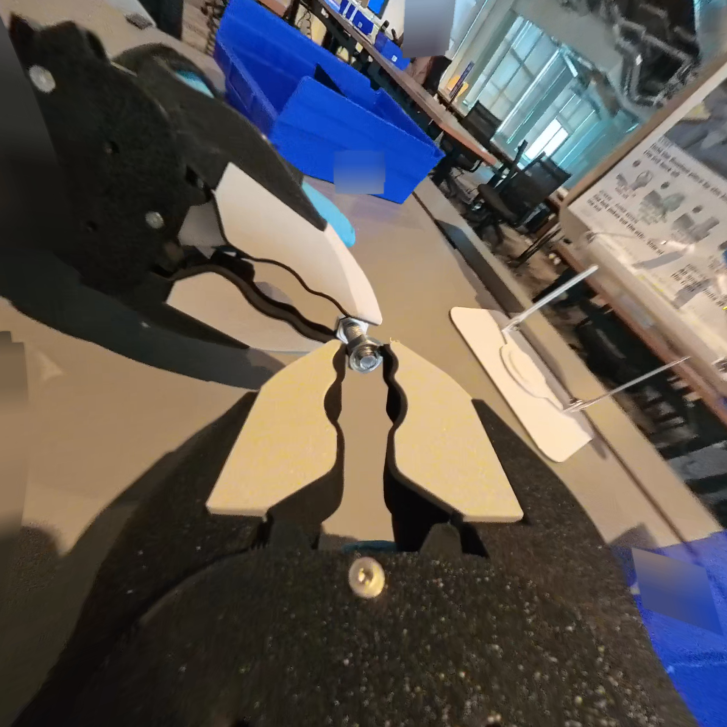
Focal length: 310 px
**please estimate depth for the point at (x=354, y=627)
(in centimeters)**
Maybe 4.5 cm.

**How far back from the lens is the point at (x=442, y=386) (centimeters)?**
Maybe 10.1 cm.

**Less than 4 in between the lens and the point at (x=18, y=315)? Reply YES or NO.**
NO

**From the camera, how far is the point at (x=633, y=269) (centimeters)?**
Close to 35.1 cm.

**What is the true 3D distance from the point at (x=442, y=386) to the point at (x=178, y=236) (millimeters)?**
About 129 mm apart.

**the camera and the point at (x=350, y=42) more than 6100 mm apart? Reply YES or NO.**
NO

